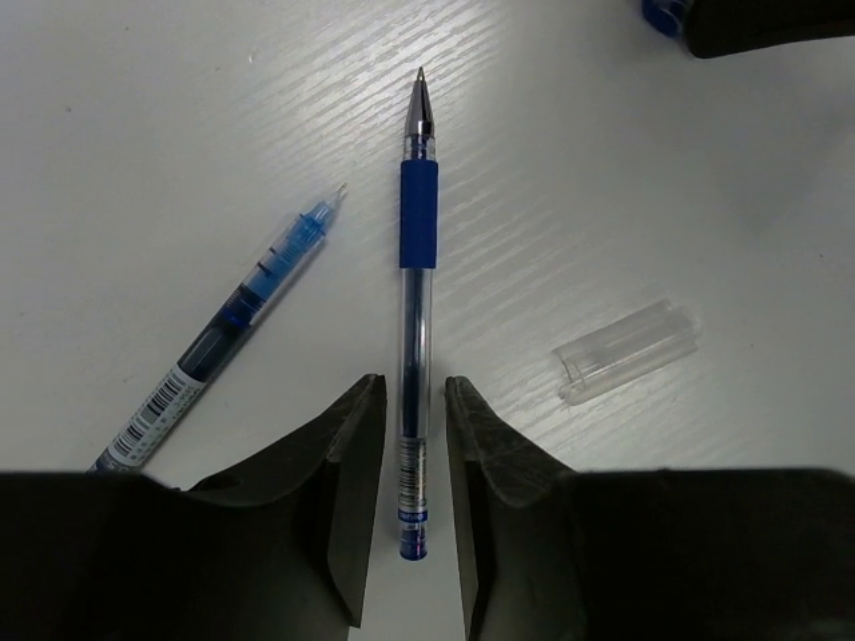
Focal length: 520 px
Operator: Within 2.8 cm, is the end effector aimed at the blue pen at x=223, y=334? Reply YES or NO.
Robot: NO.
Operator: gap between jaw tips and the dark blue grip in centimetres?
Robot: 5.8
